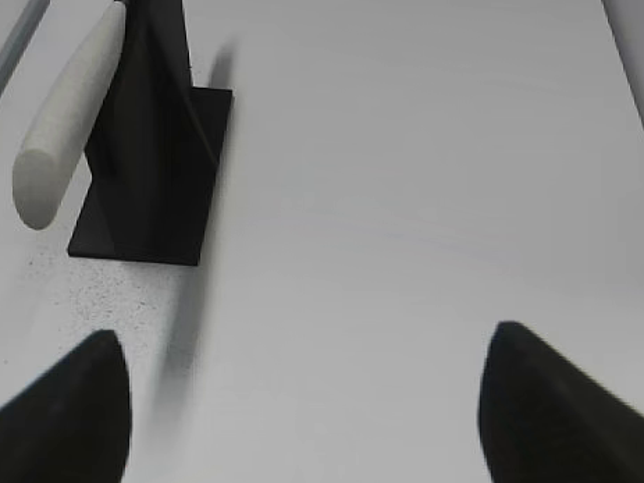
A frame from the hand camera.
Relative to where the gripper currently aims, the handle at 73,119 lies 9.4cm to the left and 0.2cm up.
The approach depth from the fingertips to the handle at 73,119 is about 17.8cm.
